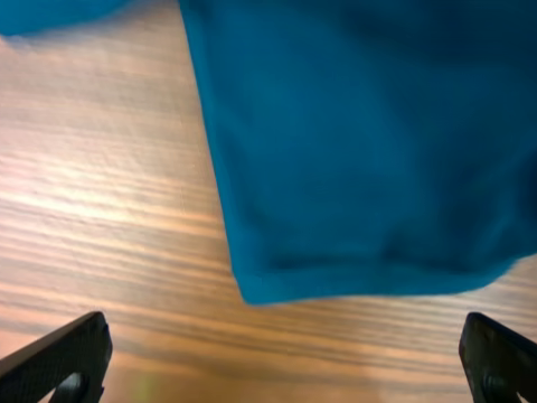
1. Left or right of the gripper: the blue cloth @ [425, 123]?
right
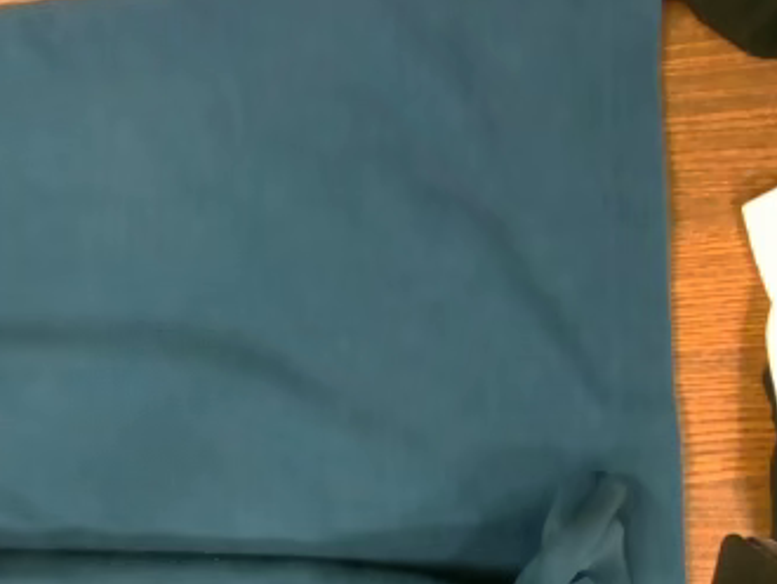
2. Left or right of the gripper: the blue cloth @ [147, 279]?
left
